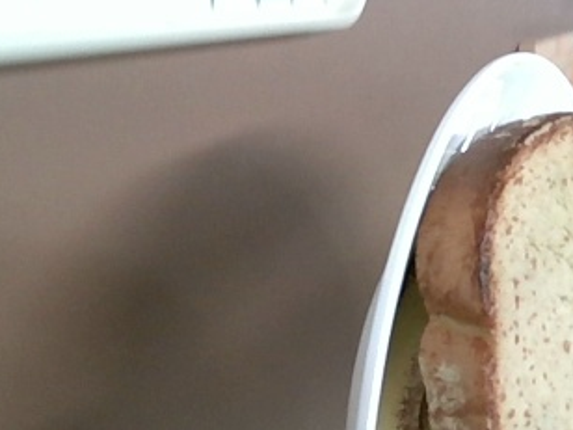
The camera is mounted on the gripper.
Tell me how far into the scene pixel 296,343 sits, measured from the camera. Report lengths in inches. Approximately 13.4 inches.
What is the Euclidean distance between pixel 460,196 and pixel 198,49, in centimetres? Close to 14.4 centimetres.
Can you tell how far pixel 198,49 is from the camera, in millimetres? About 280 millimetres.
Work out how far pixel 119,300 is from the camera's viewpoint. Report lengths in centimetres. I'd estimate 25.1 centimetres.
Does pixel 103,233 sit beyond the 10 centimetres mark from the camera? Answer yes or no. yes
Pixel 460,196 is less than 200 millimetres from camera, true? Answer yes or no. yes
